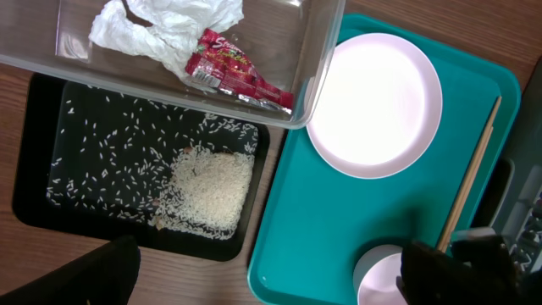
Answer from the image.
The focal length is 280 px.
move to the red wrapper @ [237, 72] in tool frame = 4.1 cm left; 1.5 cm up; 26.5 cm forward
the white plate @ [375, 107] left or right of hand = Right
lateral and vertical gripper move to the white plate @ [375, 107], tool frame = 14.0 cm right; 3.5 cm down
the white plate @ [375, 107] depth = 37.2 cm
